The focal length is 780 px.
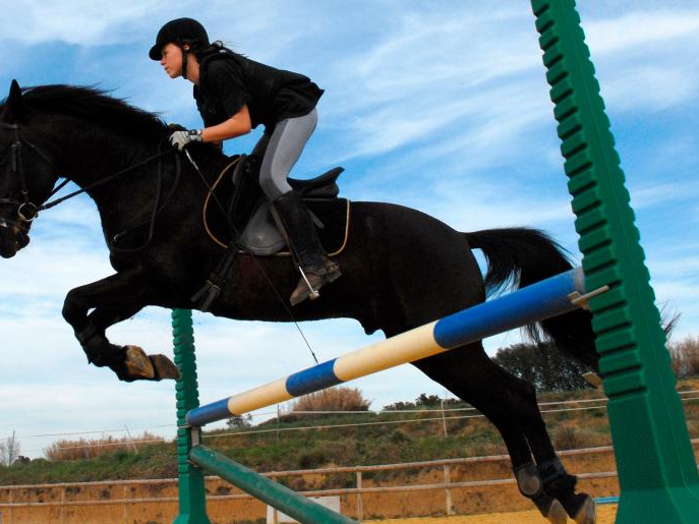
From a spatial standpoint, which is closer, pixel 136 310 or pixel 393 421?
pixel 136 310

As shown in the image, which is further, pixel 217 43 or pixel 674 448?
pixel 217 43

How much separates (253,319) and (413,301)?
0.66m

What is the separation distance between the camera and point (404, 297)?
124 inches

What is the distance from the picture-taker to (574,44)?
1503mm

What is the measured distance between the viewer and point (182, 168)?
131 inches

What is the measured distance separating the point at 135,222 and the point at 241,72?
0.76m

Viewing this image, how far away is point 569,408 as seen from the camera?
1689cm

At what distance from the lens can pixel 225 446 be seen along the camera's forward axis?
1819 cm

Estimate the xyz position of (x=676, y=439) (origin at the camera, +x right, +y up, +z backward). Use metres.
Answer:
(0.53, -0.29, -1.30)

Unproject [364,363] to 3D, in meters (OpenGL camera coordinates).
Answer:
(0.04, -0.28, -2.13)

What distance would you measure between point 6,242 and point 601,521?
5.01 m

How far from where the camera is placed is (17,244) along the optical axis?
3249 millimetres

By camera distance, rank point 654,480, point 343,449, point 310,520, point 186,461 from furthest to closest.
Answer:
point 343,449, point 186,461, point 310,520, point 654,480

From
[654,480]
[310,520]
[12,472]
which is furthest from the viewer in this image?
[12,472]

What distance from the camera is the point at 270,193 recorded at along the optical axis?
3.06m

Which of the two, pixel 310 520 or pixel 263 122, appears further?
pixel 263 122

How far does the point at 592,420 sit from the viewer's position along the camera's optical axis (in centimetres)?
1601

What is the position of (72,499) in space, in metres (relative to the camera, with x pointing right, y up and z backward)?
(-6.24, -5.34, -17.33)

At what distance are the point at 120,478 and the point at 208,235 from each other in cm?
1641

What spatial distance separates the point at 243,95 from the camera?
3.12 metres

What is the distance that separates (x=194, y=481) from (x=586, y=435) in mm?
12186

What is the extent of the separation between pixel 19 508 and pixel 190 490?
13.6 m
